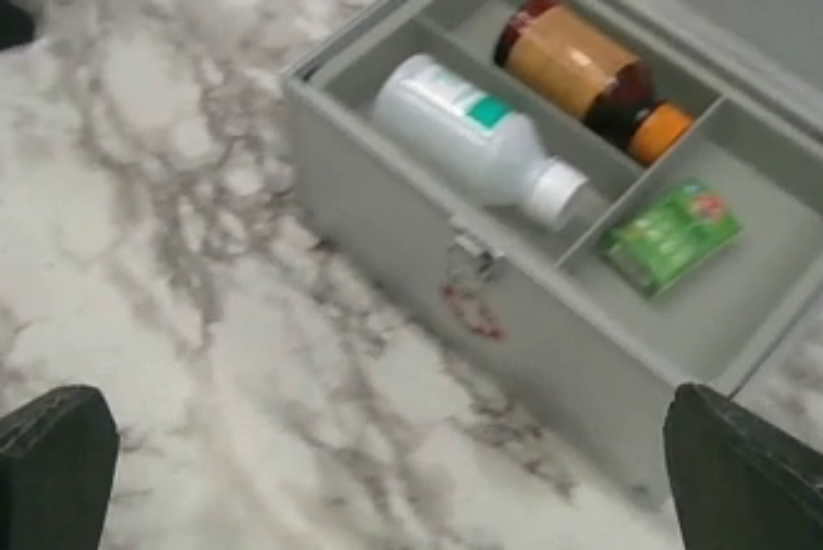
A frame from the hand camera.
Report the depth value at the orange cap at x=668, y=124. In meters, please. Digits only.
0.453
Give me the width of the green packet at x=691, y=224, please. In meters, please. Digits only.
0.034
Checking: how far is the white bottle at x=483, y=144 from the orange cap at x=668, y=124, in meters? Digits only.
0.089
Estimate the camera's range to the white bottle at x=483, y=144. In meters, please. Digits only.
0.435
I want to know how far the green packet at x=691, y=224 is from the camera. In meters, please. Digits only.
0.444
